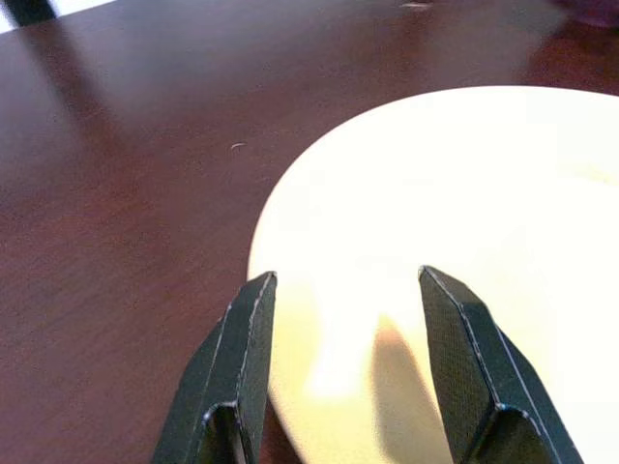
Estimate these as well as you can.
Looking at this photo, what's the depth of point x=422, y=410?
~4.2 in
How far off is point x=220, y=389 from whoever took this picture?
~2.7 in
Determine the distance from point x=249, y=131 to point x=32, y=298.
~5.2 in
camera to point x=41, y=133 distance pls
~9.4 in
